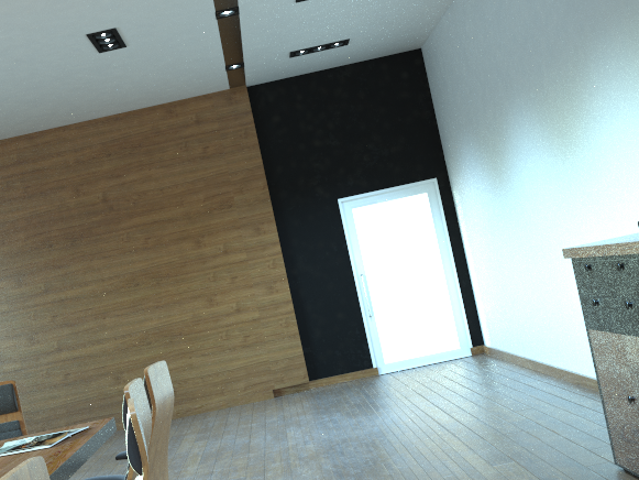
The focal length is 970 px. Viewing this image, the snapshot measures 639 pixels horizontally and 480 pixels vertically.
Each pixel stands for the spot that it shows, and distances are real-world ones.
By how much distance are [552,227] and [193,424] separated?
15.1 feet

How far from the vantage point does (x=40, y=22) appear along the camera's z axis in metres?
7.45

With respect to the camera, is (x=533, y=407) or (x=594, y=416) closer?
(x=594, y=416)

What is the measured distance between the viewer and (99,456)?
9.65 metres

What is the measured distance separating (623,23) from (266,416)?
562 cm

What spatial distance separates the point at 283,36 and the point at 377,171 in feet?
8.55

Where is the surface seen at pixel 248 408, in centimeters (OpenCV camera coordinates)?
(-81, 193, 1103)

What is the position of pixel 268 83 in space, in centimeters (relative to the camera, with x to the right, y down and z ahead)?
(-61, -188, 1180)

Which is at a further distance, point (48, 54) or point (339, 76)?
point (339, 76)

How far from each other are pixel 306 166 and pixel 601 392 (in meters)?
6.77

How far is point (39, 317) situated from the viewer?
37.5ft

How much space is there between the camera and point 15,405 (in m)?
6.02

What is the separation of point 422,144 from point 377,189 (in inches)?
29.8

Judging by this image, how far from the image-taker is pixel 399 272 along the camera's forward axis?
1182 cm

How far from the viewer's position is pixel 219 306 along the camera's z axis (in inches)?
455

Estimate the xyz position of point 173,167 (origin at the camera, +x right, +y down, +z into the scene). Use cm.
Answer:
(-175, -86, 1159)

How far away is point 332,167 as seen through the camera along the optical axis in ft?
38.7

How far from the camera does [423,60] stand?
11904mm

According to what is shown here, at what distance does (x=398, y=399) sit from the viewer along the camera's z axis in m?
9.52

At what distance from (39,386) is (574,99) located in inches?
284

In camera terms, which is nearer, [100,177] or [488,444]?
[488,444]

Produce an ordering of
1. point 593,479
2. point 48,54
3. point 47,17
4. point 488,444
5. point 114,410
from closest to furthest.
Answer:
point 593,479 < point 488,444 < point 47,17 < point 48,54 < point 114,410

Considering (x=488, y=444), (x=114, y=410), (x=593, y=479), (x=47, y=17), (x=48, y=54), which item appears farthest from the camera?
(x=114, y=410)
